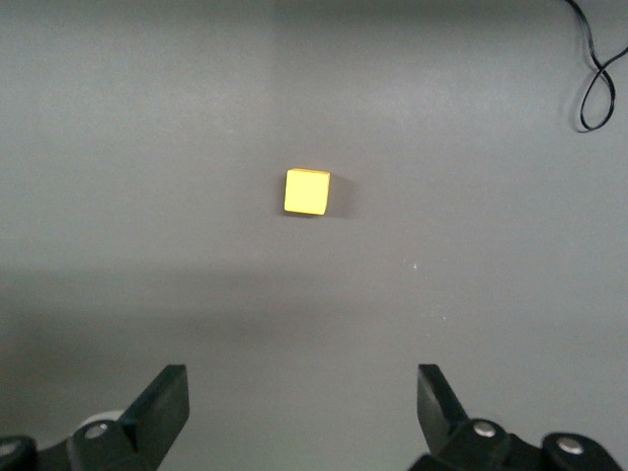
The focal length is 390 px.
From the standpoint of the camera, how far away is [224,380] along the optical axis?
59.4cm

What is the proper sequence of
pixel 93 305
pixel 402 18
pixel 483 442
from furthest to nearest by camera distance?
1. pixel 93 305
2. pixel 402 18
3. pixel 483 442

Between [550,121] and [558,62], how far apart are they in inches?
2.79

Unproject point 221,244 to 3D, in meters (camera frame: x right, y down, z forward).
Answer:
(-0.130, 0.013, 0.555)

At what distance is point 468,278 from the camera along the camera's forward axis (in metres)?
0.54

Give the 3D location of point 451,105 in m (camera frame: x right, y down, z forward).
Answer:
(0.176, -0.166, 0.500)

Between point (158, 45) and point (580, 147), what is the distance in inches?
22.18

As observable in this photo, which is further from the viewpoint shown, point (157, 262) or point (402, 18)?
point (157, 262)

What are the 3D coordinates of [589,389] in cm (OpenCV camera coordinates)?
(40.1, 22.5, 55.7)

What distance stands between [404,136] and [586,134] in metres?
0.23

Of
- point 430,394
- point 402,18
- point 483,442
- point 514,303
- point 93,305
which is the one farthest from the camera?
point 93,305

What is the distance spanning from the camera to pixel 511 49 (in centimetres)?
48.3

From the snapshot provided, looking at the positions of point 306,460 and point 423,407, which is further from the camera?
point 306,460

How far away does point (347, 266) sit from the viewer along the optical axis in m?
0.55

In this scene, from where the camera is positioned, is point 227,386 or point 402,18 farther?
point 227,386

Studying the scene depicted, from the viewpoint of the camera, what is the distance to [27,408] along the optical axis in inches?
24.73

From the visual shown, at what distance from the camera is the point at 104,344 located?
1.960ft

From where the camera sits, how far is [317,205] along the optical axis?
0.49m

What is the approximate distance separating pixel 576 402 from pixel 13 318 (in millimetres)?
855

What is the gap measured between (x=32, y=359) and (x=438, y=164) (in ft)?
2.21

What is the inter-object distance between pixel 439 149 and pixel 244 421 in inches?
19.48

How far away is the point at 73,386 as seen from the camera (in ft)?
2.02

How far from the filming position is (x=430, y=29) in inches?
19.11
